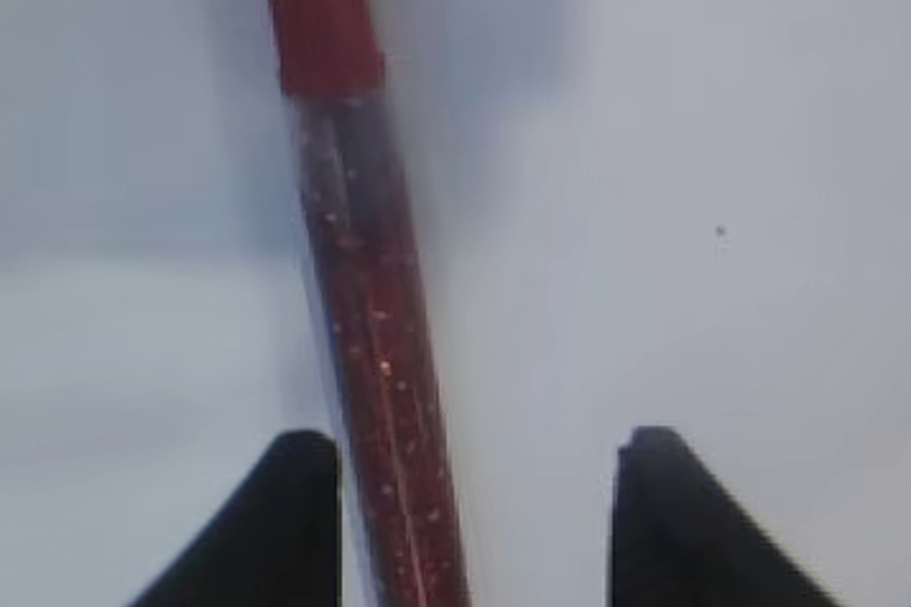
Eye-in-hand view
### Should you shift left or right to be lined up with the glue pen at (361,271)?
left

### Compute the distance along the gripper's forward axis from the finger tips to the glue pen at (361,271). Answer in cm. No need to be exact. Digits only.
5

